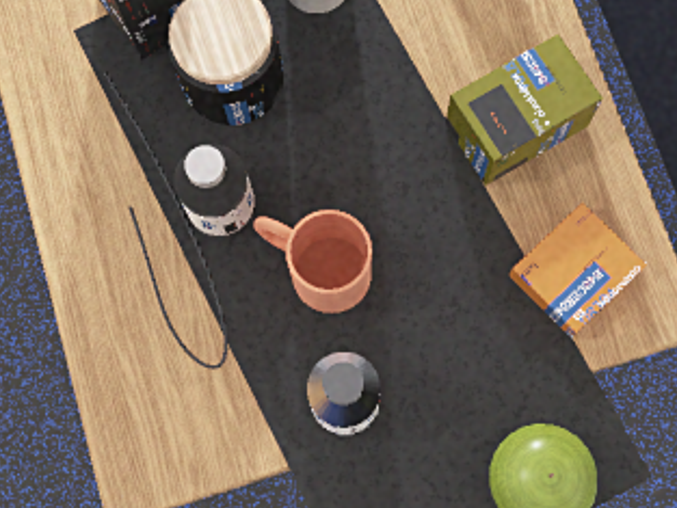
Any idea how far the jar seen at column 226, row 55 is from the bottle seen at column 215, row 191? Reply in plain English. Measured point to point, the jar seen at column 226, row 55 and the bottle seen at column 215, row 191 are 0.112 meters apart.
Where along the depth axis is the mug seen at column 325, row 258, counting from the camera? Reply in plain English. From the lens, the mug seen at column 325, row 258 is about 1.076 meters away.
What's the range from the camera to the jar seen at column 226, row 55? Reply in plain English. The camera is separated from the jar seen at column 226, row 55 by 1.004 meters.
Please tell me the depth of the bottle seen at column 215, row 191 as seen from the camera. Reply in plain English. The bottle seen at column 215, row 191 has a depth from the camera of 0.984 meters.
